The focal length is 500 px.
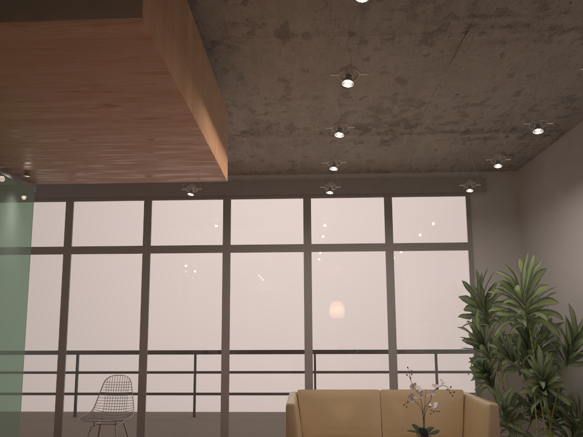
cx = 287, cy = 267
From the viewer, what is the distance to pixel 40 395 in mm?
6188

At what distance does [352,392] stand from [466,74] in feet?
9.79

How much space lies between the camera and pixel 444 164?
607 centimetres

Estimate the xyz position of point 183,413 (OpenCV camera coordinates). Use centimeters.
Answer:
(-127, 178, 610)

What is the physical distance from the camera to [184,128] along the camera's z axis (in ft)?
9.96

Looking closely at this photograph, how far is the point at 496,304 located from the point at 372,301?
167cm

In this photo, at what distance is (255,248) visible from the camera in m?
6.31

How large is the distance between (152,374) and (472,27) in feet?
16.4

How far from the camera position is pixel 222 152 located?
3.86 meters

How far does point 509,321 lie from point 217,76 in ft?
11.0

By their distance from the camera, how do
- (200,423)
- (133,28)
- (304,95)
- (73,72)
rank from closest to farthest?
(133,28) < (73,72) < (304,95) < (200,423)

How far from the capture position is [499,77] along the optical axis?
3.99m

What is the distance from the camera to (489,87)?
4.16 metres

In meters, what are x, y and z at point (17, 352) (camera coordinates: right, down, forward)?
(-2.09, 0.66, 3.87)

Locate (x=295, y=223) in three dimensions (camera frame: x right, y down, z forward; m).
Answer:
(0.09, -0.55, 6.35)

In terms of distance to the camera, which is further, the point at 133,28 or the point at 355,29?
the point at 355,29

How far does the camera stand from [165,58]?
231 centimetres

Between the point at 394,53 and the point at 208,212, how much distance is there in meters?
3.40

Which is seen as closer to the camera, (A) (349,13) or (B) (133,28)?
(B) (133,28)

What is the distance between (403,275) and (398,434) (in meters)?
2.12

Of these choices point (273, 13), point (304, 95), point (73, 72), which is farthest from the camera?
point (304, 95)

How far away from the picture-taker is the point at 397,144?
5.41 meters

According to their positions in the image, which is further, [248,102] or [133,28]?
[248,102]
